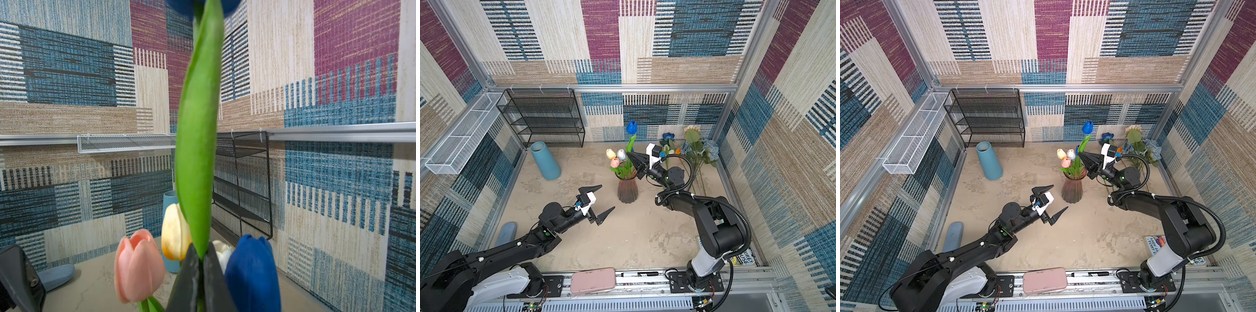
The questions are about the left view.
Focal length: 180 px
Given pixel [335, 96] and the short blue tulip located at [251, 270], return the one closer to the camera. the short blue tulip located at [251, 270]
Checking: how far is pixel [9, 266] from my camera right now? 15.9 centimeters
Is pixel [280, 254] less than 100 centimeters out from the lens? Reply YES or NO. YES
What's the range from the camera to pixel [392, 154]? 33.2 centimeters
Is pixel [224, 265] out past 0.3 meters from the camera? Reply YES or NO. NO
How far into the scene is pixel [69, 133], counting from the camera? 58.7 centimeters
